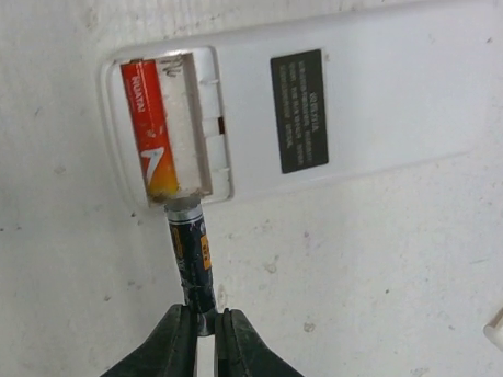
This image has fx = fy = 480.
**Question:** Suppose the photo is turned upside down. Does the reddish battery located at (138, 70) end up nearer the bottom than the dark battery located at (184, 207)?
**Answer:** yes

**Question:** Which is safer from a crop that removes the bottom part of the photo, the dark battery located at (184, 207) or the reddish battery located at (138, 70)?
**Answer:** the reddish battery

